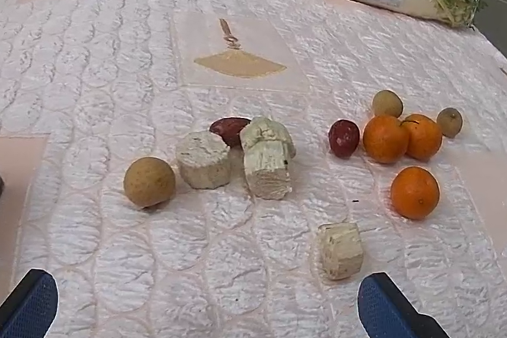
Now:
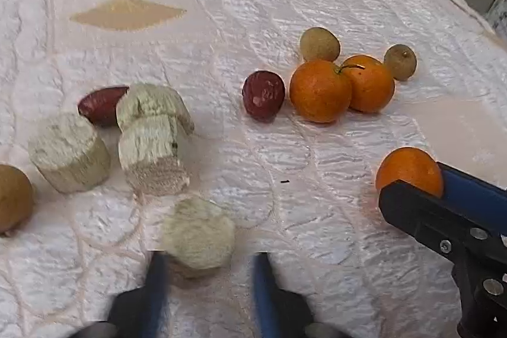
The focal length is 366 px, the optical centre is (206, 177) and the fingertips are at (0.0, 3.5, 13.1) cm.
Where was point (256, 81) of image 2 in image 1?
[340, 127]
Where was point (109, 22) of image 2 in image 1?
[226, 68]
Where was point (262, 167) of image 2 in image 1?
[340, 189]
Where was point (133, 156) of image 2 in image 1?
[256, 166]
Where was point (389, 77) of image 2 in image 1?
[439, 133]
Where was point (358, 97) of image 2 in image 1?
[413, 145]
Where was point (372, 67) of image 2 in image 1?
[425, 123]
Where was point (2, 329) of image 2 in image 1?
[138, 276]
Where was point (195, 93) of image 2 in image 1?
[294, 131]
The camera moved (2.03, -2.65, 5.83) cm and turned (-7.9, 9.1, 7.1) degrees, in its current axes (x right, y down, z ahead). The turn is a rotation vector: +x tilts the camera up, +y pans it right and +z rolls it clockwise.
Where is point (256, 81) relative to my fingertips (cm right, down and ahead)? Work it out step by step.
Same point in image 1: (340, 127)
Lens distortion: too large to triangulate
Depth by eye: about 17.6 cm
Right of the camera: about 2.5 cm
Down from the camera: about -4.8 cm
Offset = (right, down, depth) - fingertips = (2.5, -4.8, 17.6) - (0.0, 3.5, 13.1) = (2.5, -8.3, 4.5) cm
Between the fingers? no
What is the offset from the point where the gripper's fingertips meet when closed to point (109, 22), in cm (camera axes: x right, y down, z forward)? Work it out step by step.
Same point in image 1: (226, 68)
Lens distortion: too large to triangulate
Depth by eye: about 21.4 cm
Right of the camera: about -6.2 cm
Down from the camera: about -10.0 cm
Offset = (right, down, depth) - fingertips = (-6.2, -10.0, 21.4) - (0.0, 3.5, 13.1) = (-6.2, -13.5, 8.3) cm
Between the fingers? no
